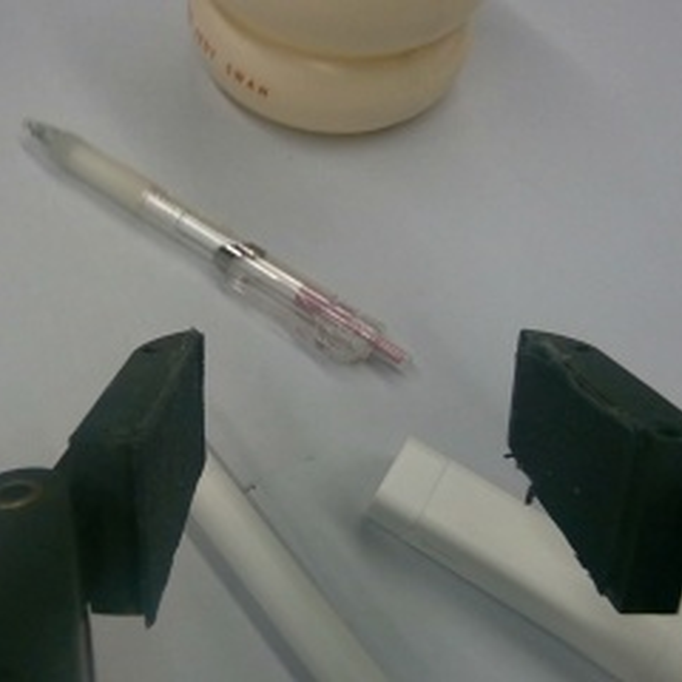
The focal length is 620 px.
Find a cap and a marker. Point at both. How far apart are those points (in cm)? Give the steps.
Cap: pixel (475, 529), depth ≈ 14.1 cm
Marker: pixel (271, 569), depth ≈ 14.8 cm
Offset across the image ≈ 4.9 cm
Depth offset = 14.8 − 14.1 = 0.7 cm
Straight-line distance = √(offset across the image² + depth offset²) = √(4.9² + 0.7²) = 4.9 cm
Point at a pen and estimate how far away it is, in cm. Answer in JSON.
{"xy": [220, 248], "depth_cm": 18.7}
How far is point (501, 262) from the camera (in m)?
0.203
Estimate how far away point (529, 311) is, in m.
0.196
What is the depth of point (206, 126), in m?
0.219
